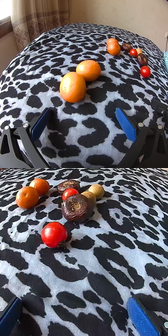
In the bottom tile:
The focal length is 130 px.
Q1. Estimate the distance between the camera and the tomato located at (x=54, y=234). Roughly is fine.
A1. 132 millimetres

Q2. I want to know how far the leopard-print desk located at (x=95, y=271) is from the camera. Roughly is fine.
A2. 125 millimetres

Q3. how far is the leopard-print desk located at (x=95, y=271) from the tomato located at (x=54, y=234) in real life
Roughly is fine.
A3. 57 millimetres

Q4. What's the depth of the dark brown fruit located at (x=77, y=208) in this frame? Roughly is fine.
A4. 155 millimetres

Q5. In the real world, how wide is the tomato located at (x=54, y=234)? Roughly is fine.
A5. 28 millimetres

